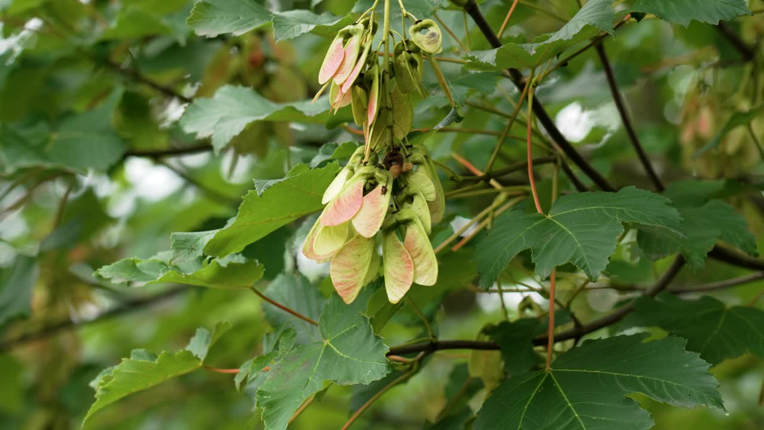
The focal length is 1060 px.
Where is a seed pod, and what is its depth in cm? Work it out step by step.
Pixel: (396, 266)
Edge pixels: (391, 229), (400, 300)
Apparent size = √((400 - 391)² + (300 - 229)²) = 72 px
Actual size ≈ 3.0 cm
Depth = focal length · actual size / apparent size = 1060 · 3.0 / 72 = 44.2 cm
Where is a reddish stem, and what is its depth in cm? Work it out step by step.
Pixel: (283, 307)
Edge pixels: (249, 288), (318, 324)
Apparent size = √((318 - 249)² + (324 - 288)²) = 78 px
Actual size ≈ 4.0 cm
Depth = focal length · actual size / apparent size = 1060 · 4.0 / 78 = 54.4 cm
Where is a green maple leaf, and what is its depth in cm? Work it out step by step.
Pixel: (572, 231)
Edge pixels: (474, 257), (673, 208)
Apparent size = √((673 - 474)² + (257 - 208)²) = 205 px
Actual size ≈ 9.3 cm
Depth = focal length · actual size / apparent size = 1060 · 9.3 / 205 = 48.1 cm
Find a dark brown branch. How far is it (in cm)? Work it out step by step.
Pixel: (558, 337)
Edge pixels: (388, 353), (684, 263)
Apparent size = √((684 - 388)² + (353 - 263)²) = 309 px
Actual size ≈ 17.0 cm
Depth = focal length · actual size / apparent size = 1060 · 17.0 / 309 = 58.3 cm
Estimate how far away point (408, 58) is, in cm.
45.9
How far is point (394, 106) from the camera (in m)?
0.463
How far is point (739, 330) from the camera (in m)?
0.577
